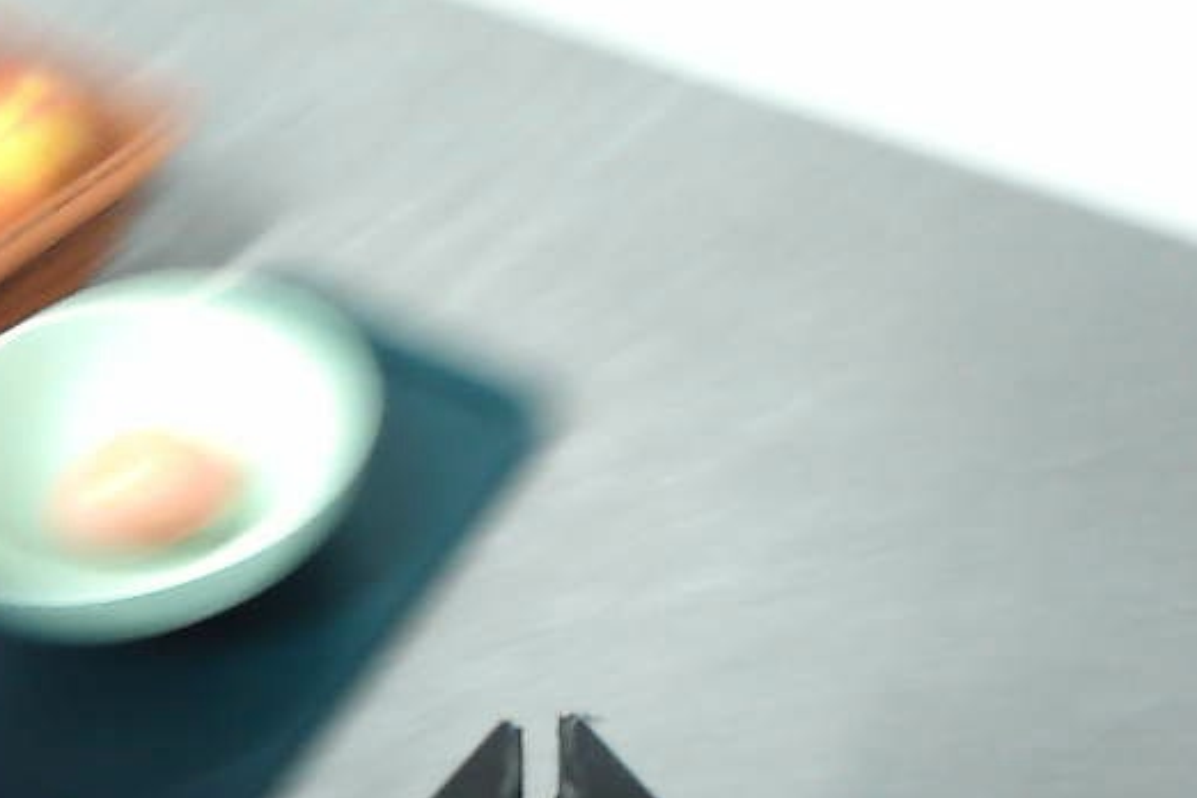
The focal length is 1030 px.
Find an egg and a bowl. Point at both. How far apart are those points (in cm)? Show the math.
Egg: pixel (147, 487), depth ≈ 36.5 cm
Bowl: pixel (246, 365), depth ≈ 37.5 cm
Offset in the image plane ≈ 5.4 cm
Depth offset = 37.5 − 36.5 = 1.0 cm
Straight-line distance = √(offset in the image plane² + depth offset²) = √(5.4² + 1.0²) = 5.5 cm
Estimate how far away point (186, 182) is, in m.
0.537
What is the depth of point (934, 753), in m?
0.362
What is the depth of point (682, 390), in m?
0.472
